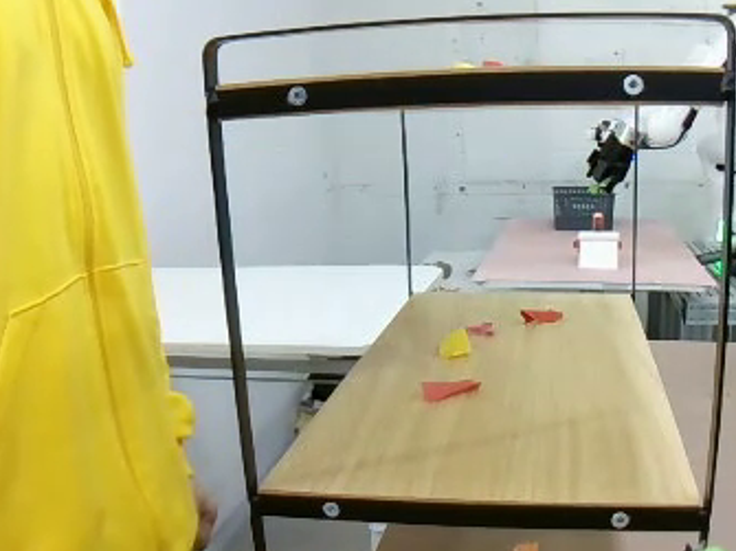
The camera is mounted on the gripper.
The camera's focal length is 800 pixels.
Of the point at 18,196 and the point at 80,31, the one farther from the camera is the point at 80,31.
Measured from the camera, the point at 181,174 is 2.27 metres away.
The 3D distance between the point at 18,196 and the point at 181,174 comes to 1.84 metres.
